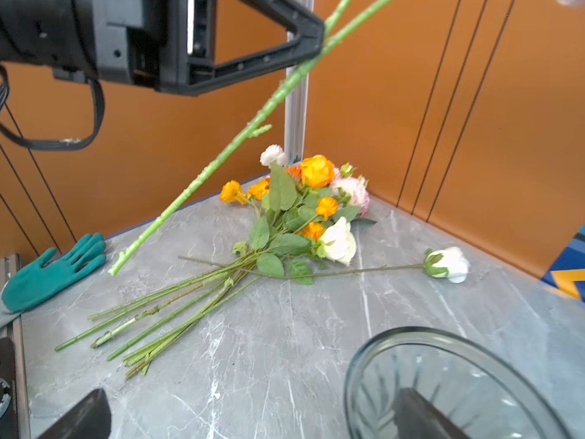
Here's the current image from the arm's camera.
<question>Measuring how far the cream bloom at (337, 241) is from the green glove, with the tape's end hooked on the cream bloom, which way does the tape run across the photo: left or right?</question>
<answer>Left</answer>
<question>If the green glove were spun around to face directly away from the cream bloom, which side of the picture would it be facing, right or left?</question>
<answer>Left</answer>
